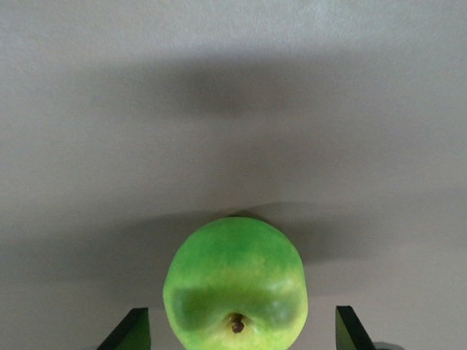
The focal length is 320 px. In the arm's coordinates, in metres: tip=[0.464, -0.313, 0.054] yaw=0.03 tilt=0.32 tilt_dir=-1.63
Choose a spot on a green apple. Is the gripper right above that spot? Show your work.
Green apple: pixel (235, 293)
Where the gripper would land: (242, 312)
Offset right in the image ≈ -0.003 m
Offset up in the image ≈ 0.016 m
Image right, in the arm's axes = (cos(yaw), sin(yaw)) = (cos(0.03), sin(0.03)) = (1.000, 0.030)
Image up, in the arm's axes = (-sin(yaw), cos(yaw)) = (-0.030, 1.000)
Move = offset right × image right + offset up × image up = -0.003 × (1.000, 0.030) + 0.016 × (-0.030, 1.000) = (-0.003, 0.016) m
Target = tip + move = (0.464, -0.313) + (-0.003, 0.016) = (0.461, -0.297) m
Distance to move = √((-0.003)² + 0.016²) = 0.016 m
Lined up (within 0.02 m)? 0.016 < 0.02, so yes
